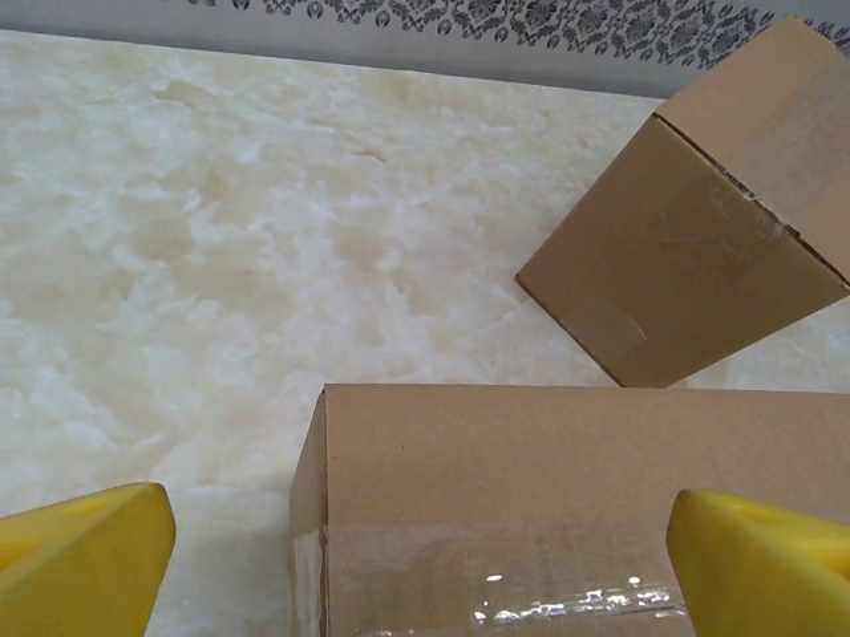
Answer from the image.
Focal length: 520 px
How far must the fingertips go to be at the box at column 707, row 242? Measure in millimeters. Answer in JSON.
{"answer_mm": 258}
